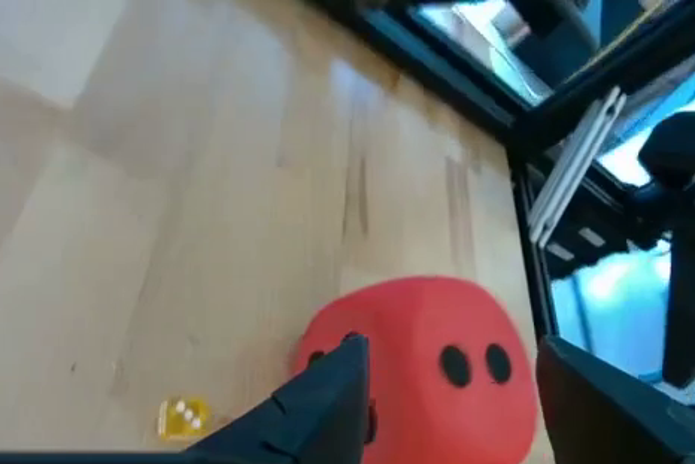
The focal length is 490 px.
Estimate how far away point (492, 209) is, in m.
0.402
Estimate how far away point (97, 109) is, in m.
0.202
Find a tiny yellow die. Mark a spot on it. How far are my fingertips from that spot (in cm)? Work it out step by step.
Where the fingertips would meet: at (449, 359), depth: about 11.0 cm
Tiny yellow die: at (185, 418), depth: about 17.8 cm
Forward = object depth - fingertip depth = 17.8 - 11.0 = 6.8 cm
Right of the fingertips: about -9.1 cm
Down from the fingertips: about 3.4 cm
Total distance = sqrt(forward^2 + right^2 + down^2) = sqrt(6.8^2 + (-9.1)^2 + 3.4^2) = 11.9 cm
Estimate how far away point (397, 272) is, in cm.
29.3
